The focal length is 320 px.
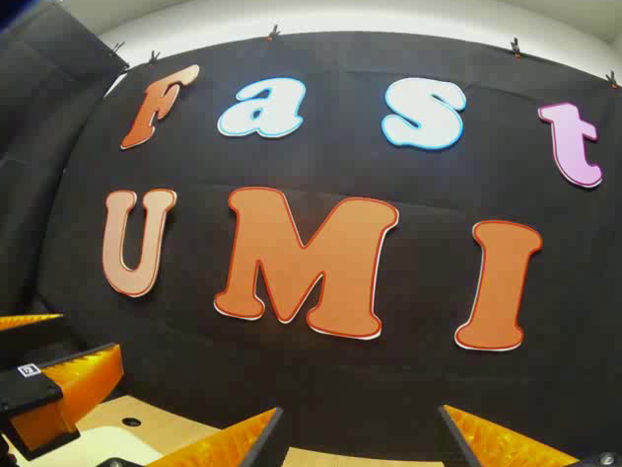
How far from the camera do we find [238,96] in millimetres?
738

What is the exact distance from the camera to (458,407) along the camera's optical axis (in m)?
0.508

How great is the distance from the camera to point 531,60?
58.5cm

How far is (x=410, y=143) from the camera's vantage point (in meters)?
0.608

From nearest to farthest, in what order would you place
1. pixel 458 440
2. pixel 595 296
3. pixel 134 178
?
1. pixel 458 440
2. pixel 595 296
3. pixel 134 178

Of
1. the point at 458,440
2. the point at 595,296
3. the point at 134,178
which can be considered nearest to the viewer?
the point at 458,440

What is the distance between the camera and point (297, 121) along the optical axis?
67.7cm

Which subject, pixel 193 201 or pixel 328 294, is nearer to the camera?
pixel 328 294

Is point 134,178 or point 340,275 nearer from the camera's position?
point 340,275

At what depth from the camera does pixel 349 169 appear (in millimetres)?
622

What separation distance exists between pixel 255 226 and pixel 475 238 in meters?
0.430

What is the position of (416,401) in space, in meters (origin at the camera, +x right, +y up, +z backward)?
(0.205, -0.382, -0.531)

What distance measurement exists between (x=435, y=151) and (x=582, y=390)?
0.709 metres

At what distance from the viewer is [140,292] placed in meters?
0.669

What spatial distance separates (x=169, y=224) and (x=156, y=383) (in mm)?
441

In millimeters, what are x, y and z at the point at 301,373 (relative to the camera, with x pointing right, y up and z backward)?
(-28, -316, -582)

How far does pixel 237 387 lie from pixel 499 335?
0.569 m

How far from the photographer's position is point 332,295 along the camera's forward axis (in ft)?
1.897

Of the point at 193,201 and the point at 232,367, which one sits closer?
the point at 232,367

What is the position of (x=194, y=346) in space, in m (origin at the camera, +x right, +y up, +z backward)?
(-0.268, -0.271, -0.633)

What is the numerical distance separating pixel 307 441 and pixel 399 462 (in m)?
0.229

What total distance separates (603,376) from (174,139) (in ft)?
4.122

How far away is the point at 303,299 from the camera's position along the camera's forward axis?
0.589 meters
